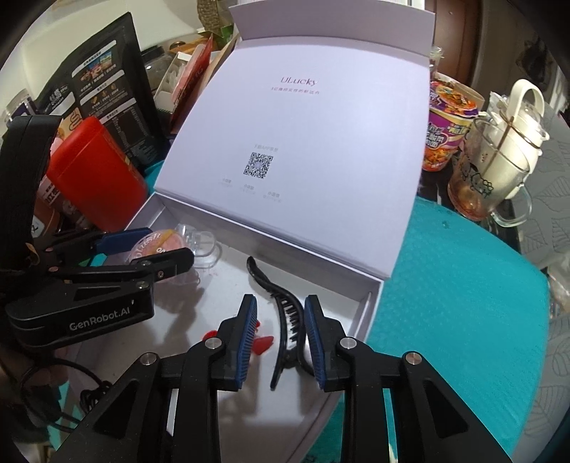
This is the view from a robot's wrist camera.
The depth of the surface at [440, 172] exceeds that of the surface at [132, 330] by 64 mm.
As for the surface at [303, 208] and the surface at [231, 77], the farther away is the surface at [231, 77].
As far as I can tell, the surface at [149, 337] is 174 mm from the camera.
